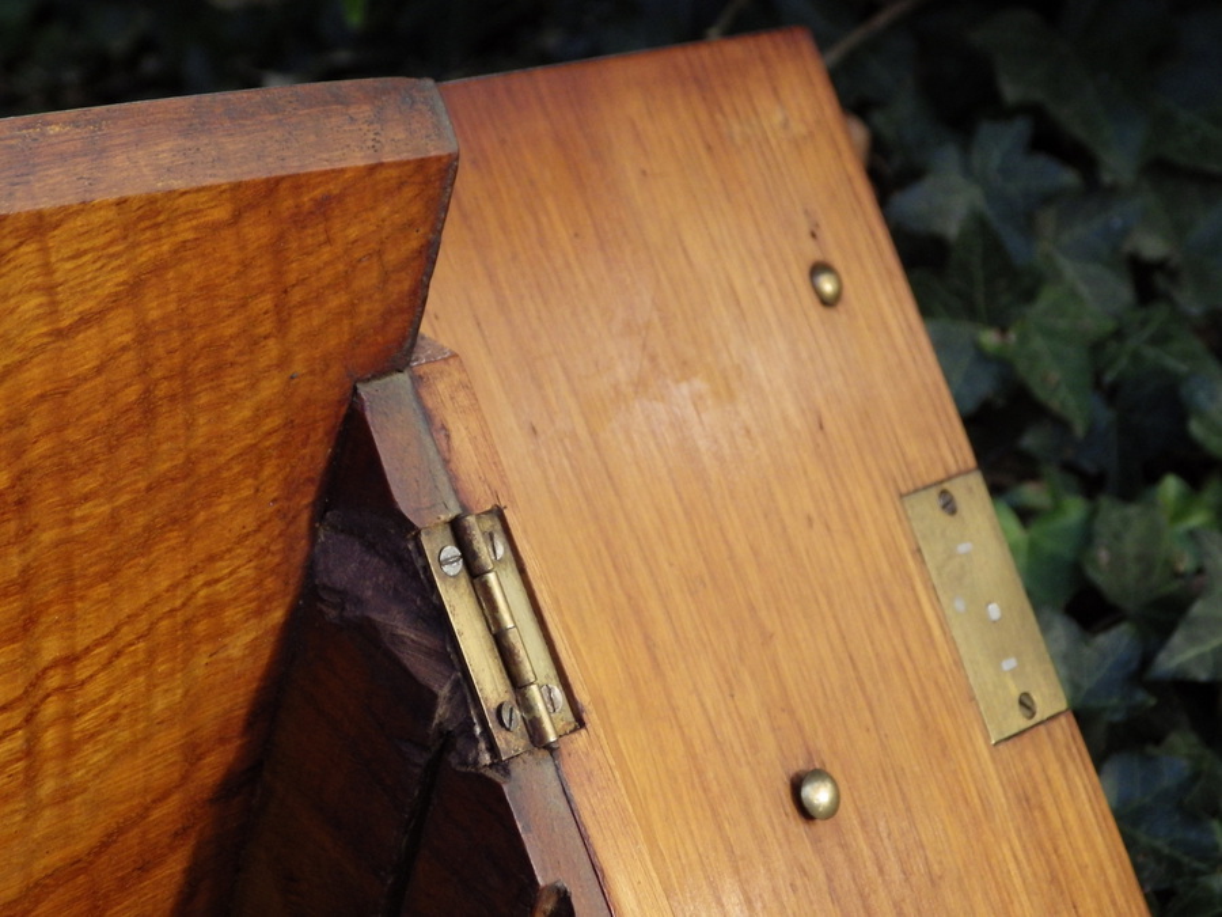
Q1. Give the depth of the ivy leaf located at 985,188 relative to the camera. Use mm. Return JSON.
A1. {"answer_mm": 451}

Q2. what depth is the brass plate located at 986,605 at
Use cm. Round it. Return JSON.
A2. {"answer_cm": 32}

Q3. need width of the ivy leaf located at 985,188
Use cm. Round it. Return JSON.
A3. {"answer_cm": 4}

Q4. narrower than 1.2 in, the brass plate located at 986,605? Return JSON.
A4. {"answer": true}

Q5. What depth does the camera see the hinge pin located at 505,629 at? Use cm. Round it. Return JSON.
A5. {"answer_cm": 26}

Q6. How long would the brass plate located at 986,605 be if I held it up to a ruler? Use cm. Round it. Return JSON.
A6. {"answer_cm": 4}

